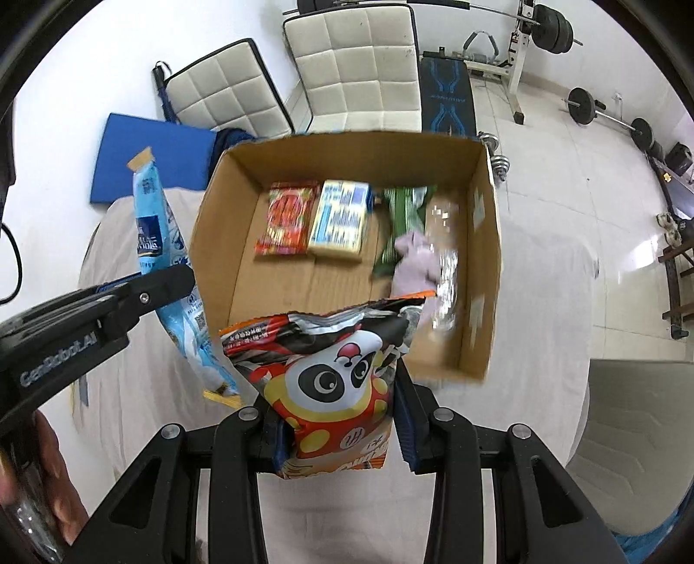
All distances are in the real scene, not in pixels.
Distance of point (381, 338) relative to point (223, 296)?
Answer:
31.1 centimeters
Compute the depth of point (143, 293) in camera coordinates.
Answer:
9.6 centimeters
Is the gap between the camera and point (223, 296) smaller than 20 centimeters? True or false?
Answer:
False
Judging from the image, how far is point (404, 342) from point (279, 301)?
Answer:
27.2 centimeters
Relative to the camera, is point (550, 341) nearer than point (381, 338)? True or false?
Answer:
False
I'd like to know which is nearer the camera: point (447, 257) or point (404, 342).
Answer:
Point (404, 342)
